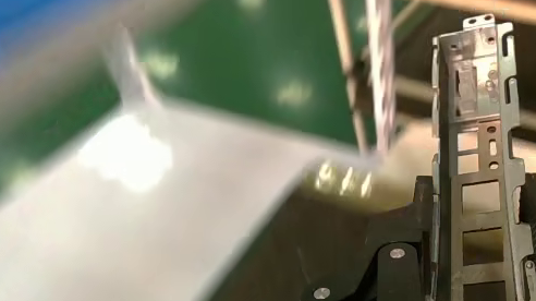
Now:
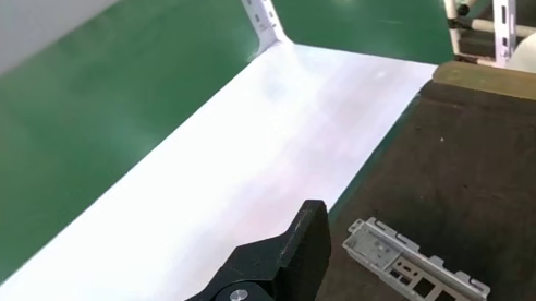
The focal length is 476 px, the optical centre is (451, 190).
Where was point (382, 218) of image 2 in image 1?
out of view
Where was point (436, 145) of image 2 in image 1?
[300, 260]
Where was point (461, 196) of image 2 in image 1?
out of view
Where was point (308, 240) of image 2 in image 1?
on the gripper
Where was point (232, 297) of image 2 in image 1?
on the gripper
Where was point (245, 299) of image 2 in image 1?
on the gripper
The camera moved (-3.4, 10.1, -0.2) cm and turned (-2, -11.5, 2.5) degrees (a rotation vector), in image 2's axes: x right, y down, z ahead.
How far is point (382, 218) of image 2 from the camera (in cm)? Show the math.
Match in image 1: out of view, so can't triangulate
Estimated depth ~ 43.2 cm
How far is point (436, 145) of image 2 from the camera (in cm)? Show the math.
Match in image 1: (300, 260)
Lens distortion: small
With the camera's turn undone = (300, 260) rotated by (2, 11.5, -2.5) degrees = (403, 245)
Parallax in y = 245 - 145 = 100 px
Pixels from centre = 245 - 190 = 55 px
Depth = (focal length * move down - pixels from centre * move ahead) / parallax = (476 * 10.1 - 55 * (-0.2)) / 100 = (4807.6 - (-11)) / 100 = 4818.6 / 100 = 48.2 cm
